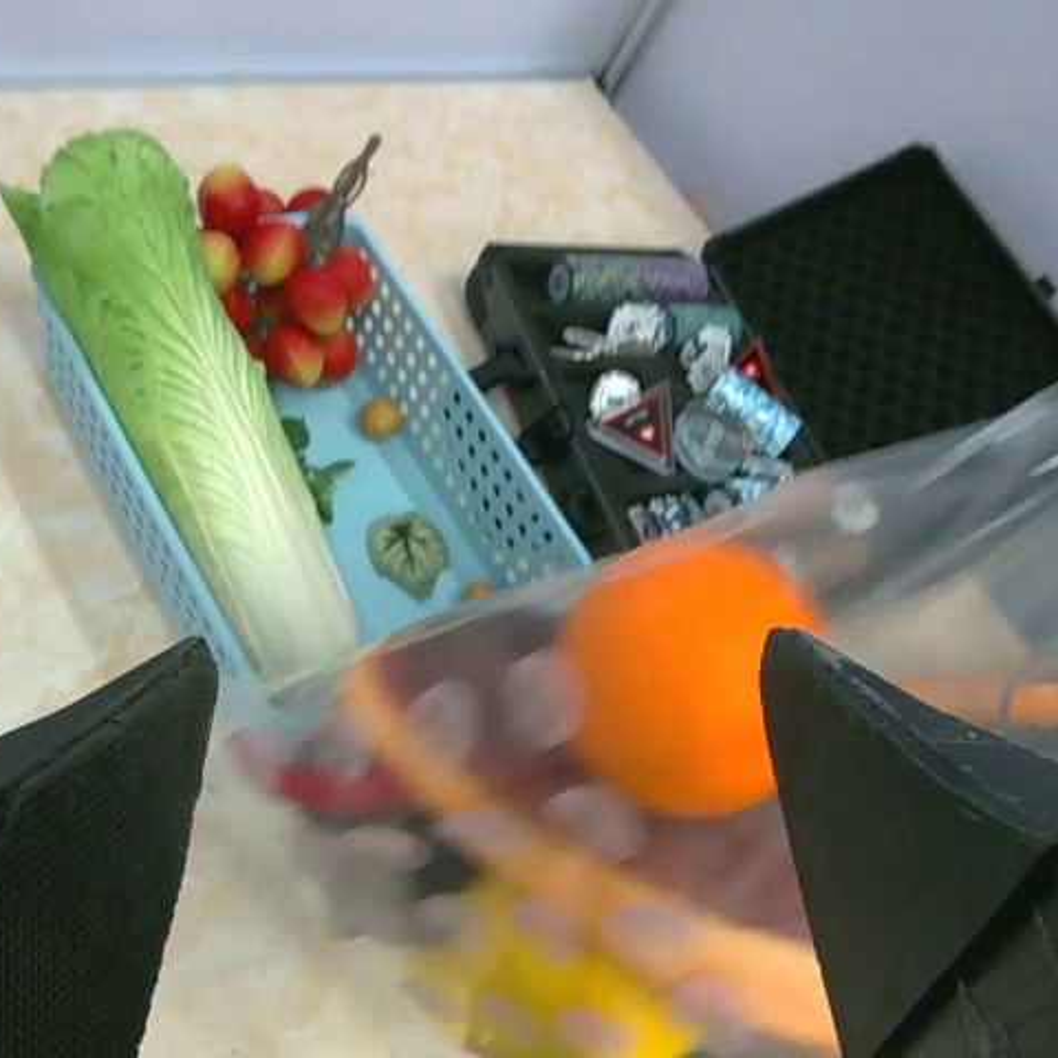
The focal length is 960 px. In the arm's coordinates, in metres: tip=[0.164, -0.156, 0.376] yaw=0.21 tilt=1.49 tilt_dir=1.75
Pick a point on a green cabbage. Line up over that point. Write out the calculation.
Green cabbage: pixel (104, 219)
Where the gripper would land: (180, 1003)
Gap right in the picture ≈ -0.115 m
Gap up in the picture ≈ 0.314 m
Picture right, in the arm's axes = (cos(yaw), sin(yaw)) = (cos(0.21), sin(0.21)) = (0.978, 0.208)
Picture up, in the arm's axes = (-sin(yaw), cos(yaw)) = (-0.208, 0.978)
Move = gap right · picture right + gap up · picture up = -0.115 · (0.978, 0.208) + 0.314 · (-0.208, 0.978) = (-0.178, 0.283) m
Goal = tip + move = (0.164, -0.156) + (-0.178, 0.283) = (-0.014, 0.127) m
Distance to move = √((-0.178)² + 0.283²) = 0.334 m
Lined up already (within 0.02 m)? 0.334 ≥ 0.02, so no
